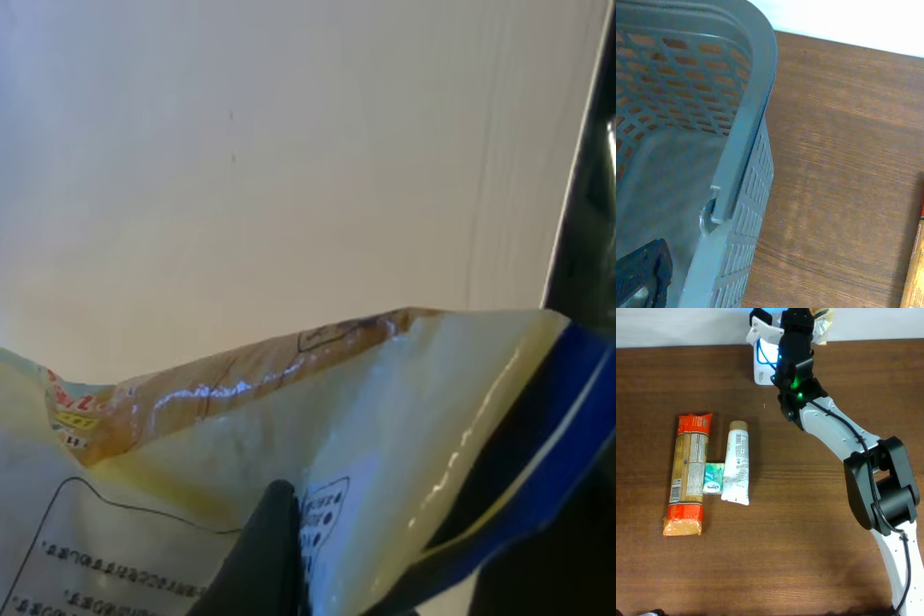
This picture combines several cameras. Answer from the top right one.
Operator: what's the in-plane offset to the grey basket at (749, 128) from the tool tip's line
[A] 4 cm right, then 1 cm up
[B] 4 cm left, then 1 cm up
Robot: B
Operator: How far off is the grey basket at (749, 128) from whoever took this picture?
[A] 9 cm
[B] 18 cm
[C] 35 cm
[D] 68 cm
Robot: B
